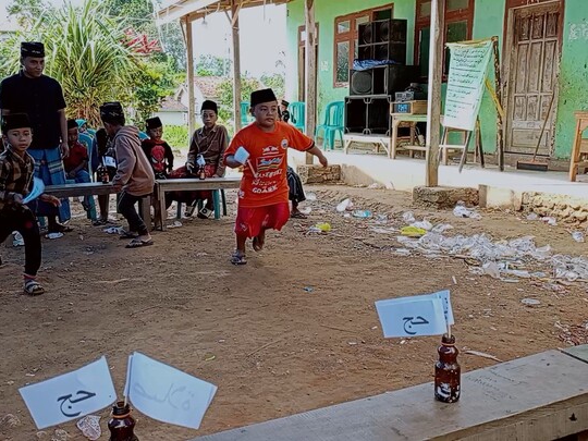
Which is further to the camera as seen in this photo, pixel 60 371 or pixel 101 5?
pixel 101 5

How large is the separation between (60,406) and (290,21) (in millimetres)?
15571

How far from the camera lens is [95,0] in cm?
1432

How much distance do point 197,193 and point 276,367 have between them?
15.1 feet

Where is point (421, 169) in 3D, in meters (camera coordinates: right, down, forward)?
(2.01, -0.81, 9.47)

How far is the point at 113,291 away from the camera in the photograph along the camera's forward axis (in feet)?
15.7

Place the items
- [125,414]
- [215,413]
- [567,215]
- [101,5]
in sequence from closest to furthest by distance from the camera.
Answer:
[125,414]
[215,413]
[567,215]
[101,5]

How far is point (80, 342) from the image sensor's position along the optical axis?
12.1 feet

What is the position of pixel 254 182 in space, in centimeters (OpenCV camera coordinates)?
(-35, -34, 526)

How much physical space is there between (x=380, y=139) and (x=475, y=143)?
187 centimetres

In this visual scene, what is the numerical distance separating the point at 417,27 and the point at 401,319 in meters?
10.5

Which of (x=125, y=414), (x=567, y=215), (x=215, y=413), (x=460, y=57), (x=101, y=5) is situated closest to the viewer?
(x=125, y=414)

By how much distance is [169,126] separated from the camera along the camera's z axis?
25.0 meters

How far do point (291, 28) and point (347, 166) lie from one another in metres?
6.32

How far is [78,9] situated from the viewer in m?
13.6

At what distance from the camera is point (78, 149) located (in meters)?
7.73

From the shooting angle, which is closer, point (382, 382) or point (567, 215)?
point (382, 382)

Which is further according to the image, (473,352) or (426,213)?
(426,213)

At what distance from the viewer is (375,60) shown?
11656 mm

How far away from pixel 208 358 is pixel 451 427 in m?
1.93

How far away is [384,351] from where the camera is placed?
11.6ft

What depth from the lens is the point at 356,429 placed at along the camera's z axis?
1.76 meters

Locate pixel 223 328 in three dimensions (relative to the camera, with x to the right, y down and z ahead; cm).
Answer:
(-46, 71, 392)
